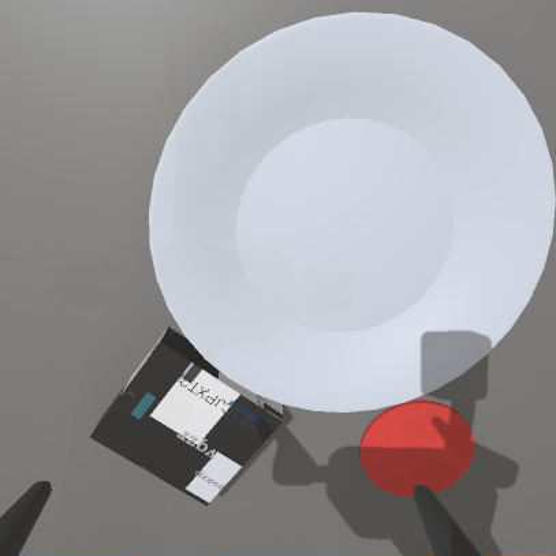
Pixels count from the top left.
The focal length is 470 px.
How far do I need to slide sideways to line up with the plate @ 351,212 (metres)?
Roughly 0.066 m to the right.
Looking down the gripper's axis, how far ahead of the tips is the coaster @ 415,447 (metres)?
Approx. 0.190 m.
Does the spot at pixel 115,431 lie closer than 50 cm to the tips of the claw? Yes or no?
yes
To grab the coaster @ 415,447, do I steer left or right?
Right, I think.
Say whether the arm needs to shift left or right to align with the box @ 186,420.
I'd say left.
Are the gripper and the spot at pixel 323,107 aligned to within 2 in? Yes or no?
no
